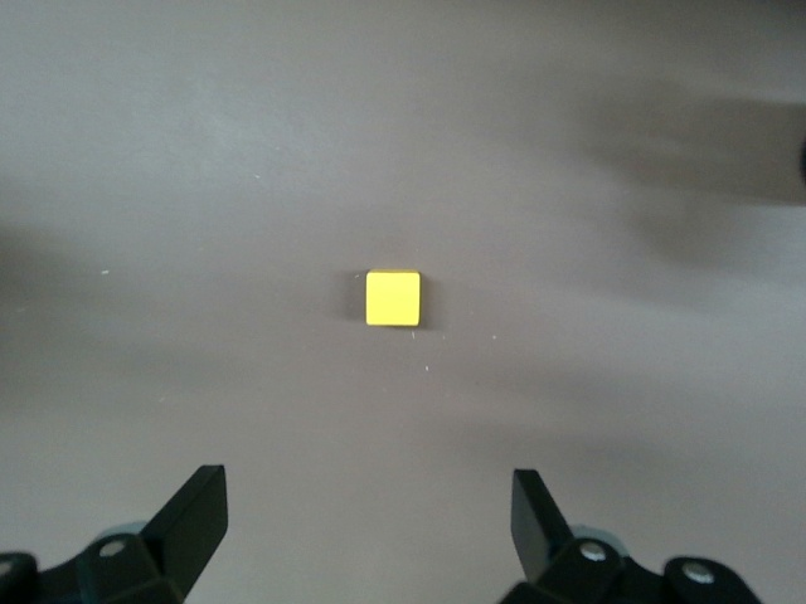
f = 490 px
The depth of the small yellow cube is 18.1 in.
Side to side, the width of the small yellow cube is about 2.0 in.
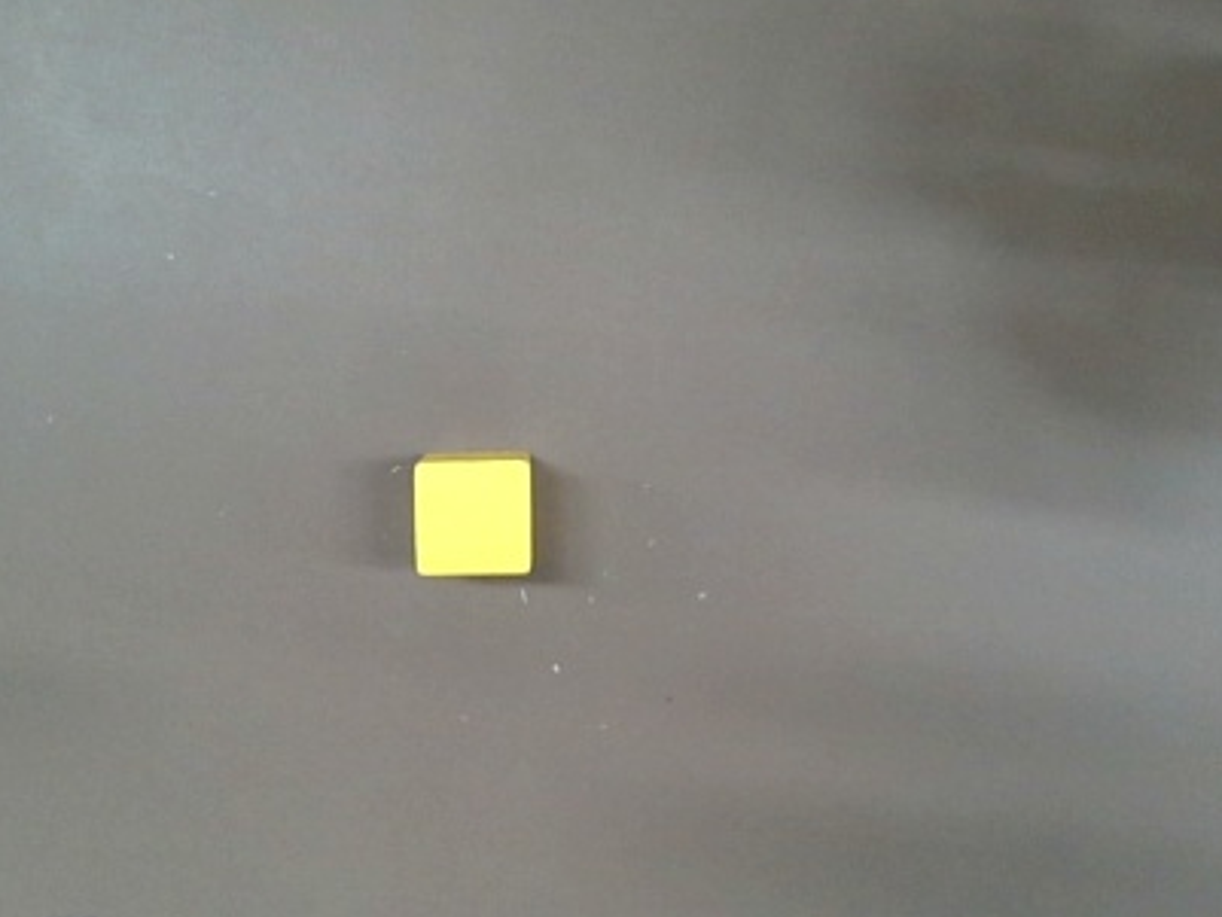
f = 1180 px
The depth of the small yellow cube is 20.1 in.
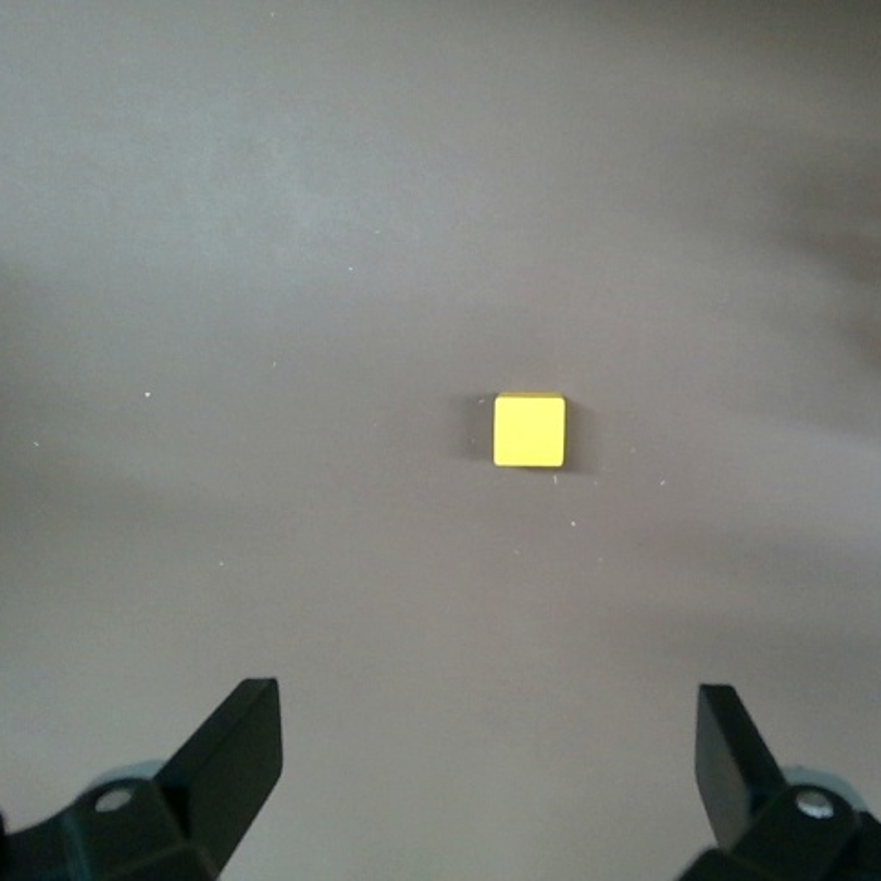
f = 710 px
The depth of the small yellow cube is 20.1 in.
